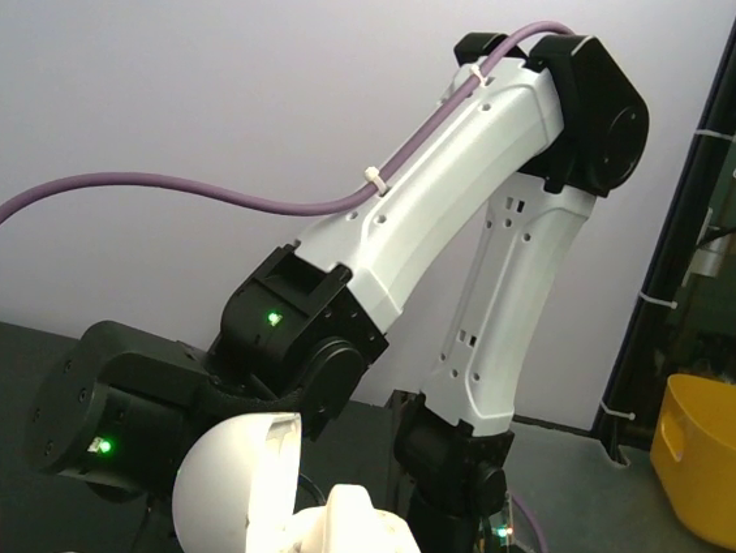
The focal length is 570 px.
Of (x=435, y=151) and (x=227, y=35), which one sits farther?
(x=227, y=35)

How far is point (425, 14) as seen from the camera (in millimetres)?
657

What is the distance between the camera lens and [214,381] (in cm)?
27.0

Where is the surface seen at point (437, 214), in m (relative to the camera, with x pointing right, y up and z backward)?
(0.039, 0.035, -0.326)

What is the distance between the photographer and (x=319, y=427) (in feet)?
0.955

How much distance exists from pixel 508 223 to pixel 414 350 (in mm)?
387

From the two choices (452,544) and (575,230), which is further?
(452,544)

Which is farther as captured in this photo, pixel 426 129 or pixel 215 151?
pixel 215 151

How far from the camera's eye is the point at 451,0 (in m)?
0.652

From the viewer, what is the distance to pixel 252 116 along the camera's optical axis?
0.698m

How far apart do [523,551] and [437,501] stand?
0.473ft

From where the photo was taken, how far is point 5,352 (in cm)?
68.5

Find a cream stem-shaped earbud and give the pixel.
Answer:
(354, 521)

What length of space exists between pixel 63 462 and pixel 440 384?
0.282m

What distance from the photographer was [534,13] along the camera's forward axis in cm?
65.2

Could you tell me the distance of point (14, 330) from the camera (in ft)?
2.441

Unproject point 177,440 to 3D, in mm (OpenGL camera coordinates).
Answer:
(-89, -76, -259)

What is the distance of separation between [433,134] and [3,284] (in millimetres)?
716
